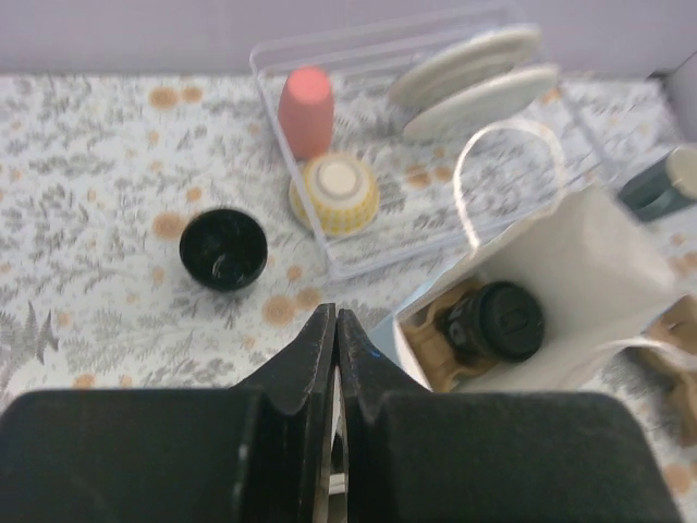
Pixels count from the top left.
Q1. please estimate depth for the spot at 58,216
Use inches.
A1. Close to 21.2 in.

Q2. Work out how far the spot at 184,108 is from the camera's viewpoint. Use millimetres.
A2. Around 615 mm.

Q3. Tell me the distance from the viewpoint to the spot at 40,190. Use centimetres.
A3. Approximately 54.5 cm.

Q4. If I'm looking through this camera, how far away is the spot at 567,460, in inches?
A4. 1.2 in.

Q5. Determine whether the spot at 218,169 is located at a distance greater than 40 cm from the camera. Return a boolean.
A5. True

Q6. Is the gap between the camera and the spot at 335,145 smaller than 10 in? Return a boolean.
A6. False

